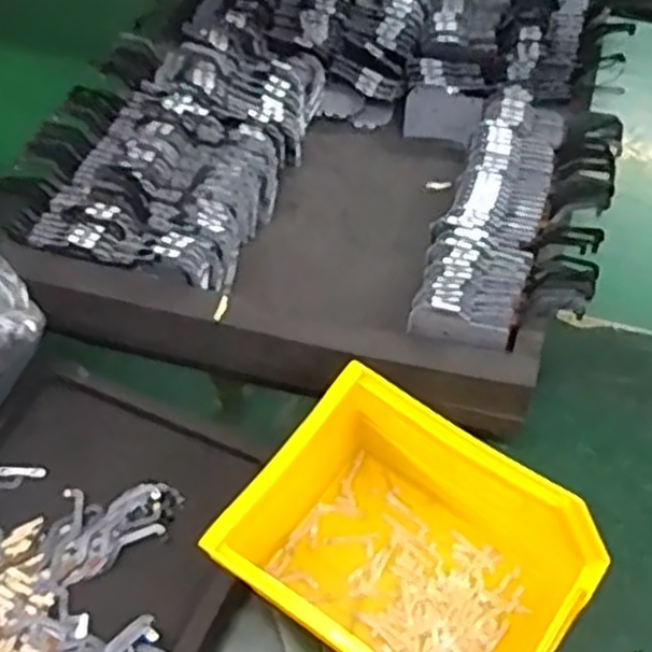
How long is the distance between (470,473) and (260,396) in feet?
0.429

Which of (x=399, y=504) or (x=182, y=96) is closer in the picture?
(x=399, y=504)

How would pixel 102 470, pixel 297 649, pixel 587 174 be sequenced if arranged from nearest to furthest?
pixel 297 649 → pixel 102 470 → pixel 587 174

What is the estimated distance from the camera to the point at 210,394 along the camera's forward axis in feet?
1.409

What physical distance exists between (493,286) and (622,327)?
92 millimetres

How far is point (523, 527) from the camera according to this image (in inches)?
13.37

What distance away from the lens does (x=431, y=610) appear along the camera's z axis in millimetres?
354

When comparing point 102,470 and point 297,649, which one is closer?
point 297,649

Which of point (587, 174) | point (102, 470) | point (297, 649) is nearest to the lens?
point (297, 649)

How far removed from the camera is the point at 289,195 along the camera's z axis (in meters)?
0.482

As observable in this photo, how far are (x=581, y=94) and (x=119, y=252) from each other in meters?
0.295

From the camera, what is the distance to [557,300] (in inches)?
14.94

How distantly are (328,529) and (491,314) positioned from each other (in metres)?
0.130

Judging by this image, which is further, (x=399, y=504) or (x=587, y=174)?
(x=587, y=174)

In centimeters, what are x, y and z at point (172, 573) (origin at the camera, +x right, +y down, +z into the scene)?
(-6.8, 11.3, 35.8)

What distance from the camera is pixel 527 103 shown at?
47.6cm

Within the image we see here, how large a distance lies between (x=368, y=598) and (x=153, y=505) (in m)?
0.110

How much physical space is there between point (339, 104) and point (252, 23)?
8.3 centimetres

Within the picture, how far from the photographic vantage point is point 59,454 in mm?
401

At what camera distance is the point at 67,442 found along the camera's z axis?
1.326 ft

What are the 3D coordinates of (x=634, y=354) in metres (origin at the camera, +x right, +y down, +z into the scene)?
(0.169, 0.016, 0.422)

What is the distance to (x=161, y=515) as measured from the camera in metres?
0.375

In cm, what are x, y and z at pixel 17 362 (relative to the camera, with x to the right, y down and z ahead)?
(-14.9, 1.9, 39.6)
